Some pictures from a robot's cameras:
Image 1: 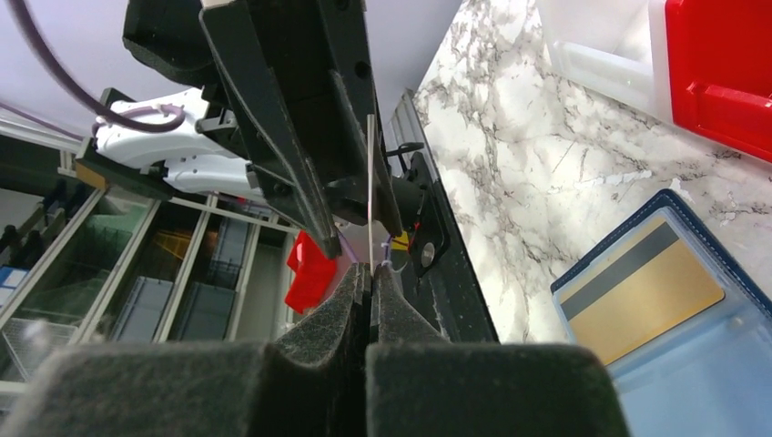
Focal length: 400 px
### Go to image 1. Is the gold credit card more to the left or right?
right

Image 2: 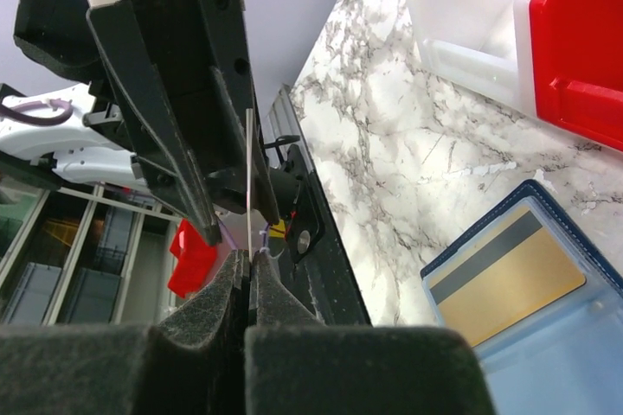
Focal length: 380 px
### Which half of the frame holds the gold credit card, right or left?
right

